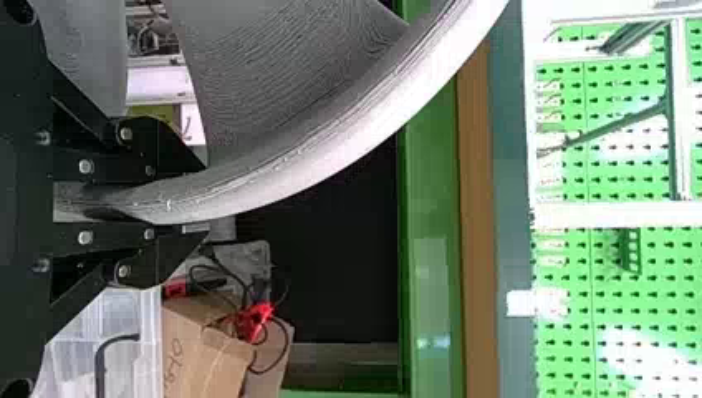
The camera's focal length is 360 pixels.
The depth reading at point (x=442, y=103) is 41 cm.
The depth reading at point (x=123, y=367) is 61 cm.
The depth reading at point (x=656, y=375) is 107 cm.
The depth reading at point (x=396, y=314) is 117 cm.
